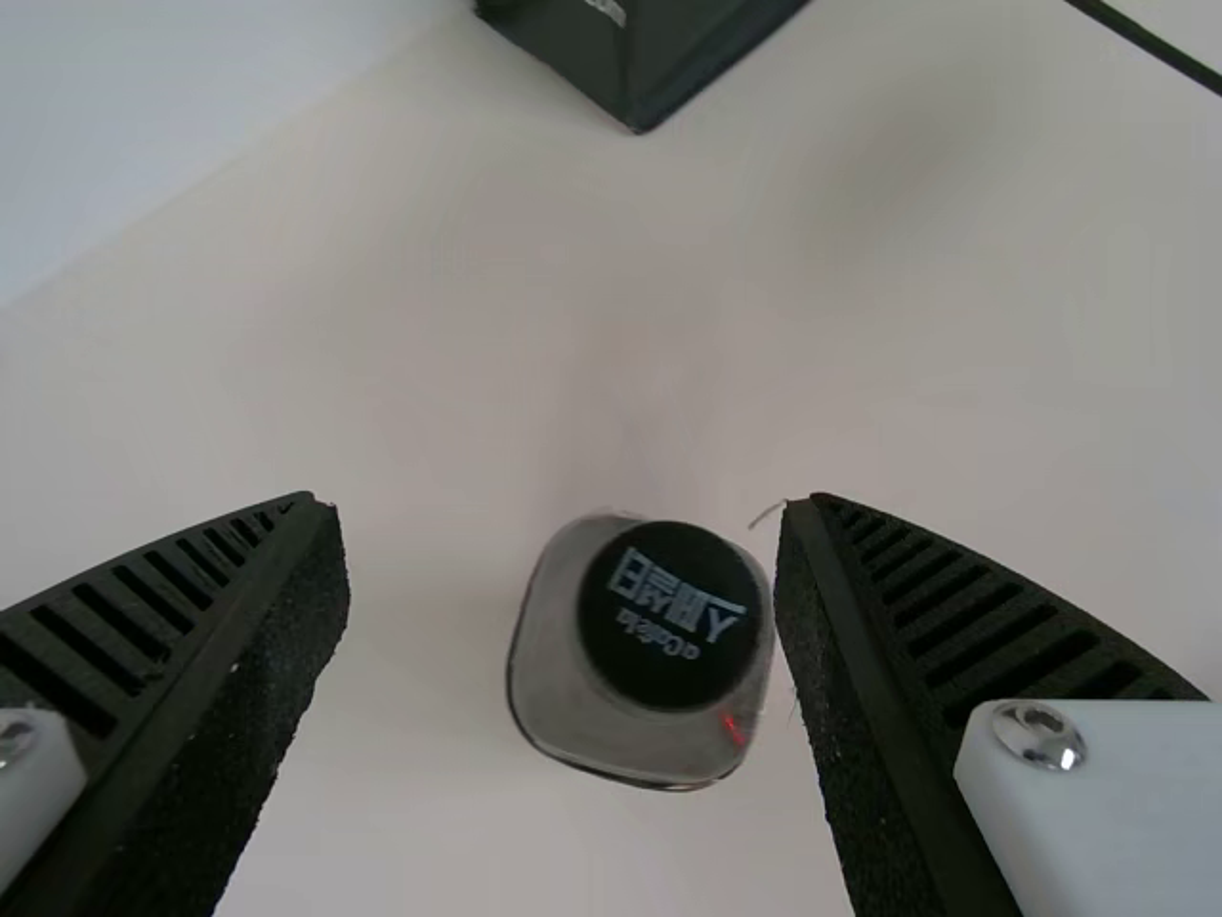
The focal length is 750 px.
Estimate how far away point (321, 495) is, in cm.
32.0
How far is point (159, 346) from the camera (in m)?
0.338
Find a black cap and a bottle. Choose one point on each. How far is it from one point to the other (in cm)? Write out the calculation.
Black cap: at (669, 602), depth: about 14.8 cm
Bottle: at (642, 639), depth: about 14.5 cm
Gap in the image plane: about 0.8 cm
Depth gap = 14.8 - 14.5 = 0.3 cm
Total distance = sqrt(gap in the image plane^2 + depth gap^2) = sqrt(0.8^2 + 0.3^2) = 0.9 cm
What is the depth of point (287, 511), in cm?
11.2
